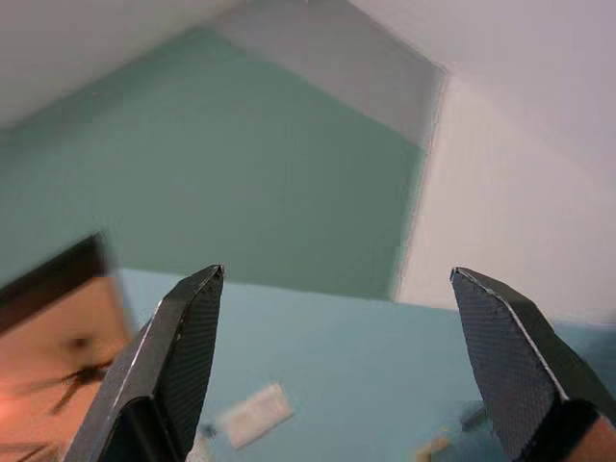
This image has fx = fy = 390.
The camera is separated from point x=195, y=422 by 8.3 cm.
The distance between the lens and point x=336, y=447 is 85.8 cm.
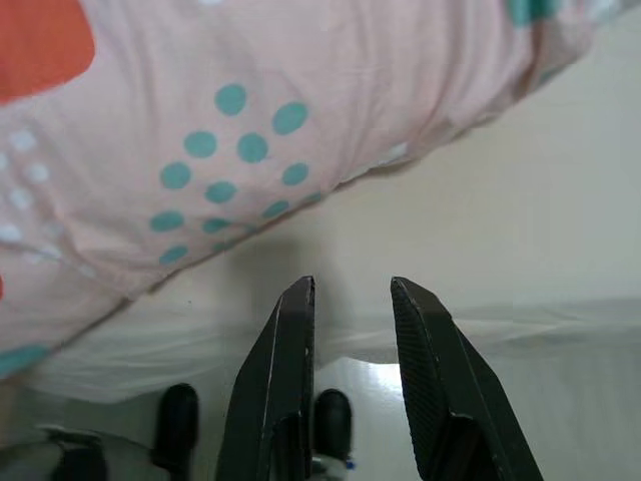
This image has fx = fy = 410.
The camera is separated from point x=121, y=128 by 17.6 cm.
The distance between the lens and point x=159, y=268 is 22.4 cm.
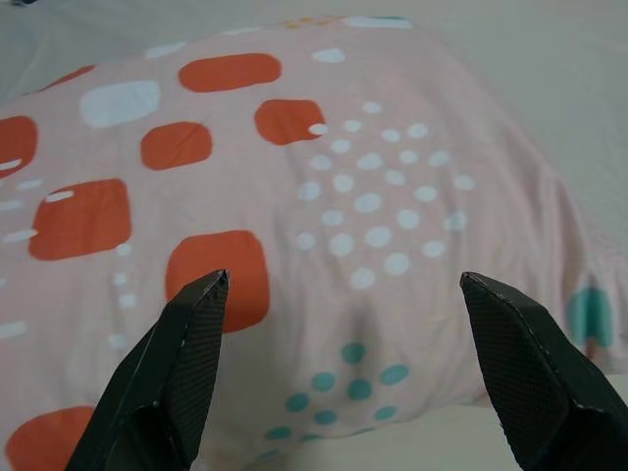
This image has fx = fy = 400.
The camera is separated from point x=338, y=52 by 30.3 cm.
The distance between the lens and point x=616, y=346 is 22.2 cm.
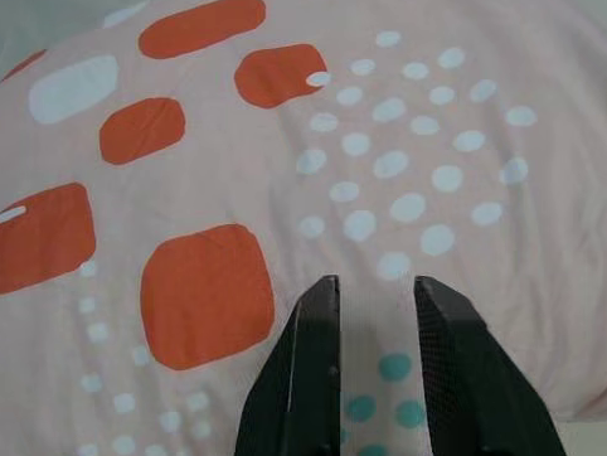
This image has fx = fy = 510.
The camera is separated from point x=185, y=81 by 26.3 cm.
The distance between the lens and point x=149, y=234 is 22.7 cm.
